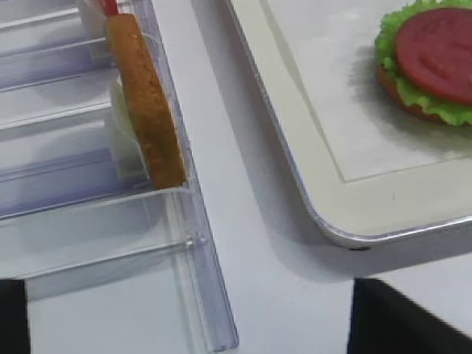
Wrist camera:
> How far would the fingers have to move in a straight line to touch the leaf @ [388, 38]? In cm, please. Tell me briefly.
The distance separating the leaf @ [388, 38] from the fingertips is 29.9 centimetres.
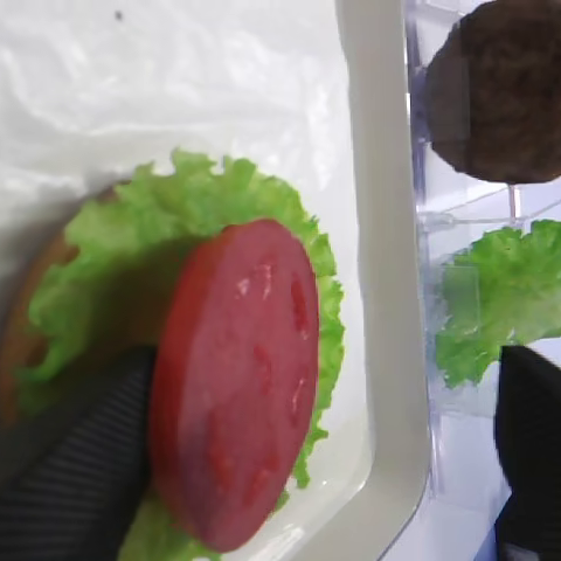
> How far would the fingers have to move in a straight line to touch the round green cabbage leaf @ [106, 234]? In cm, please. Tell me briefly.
The distance separating the round green cabbage leaf @ [106, 234] from the fingertips is 6.0 centimetres.
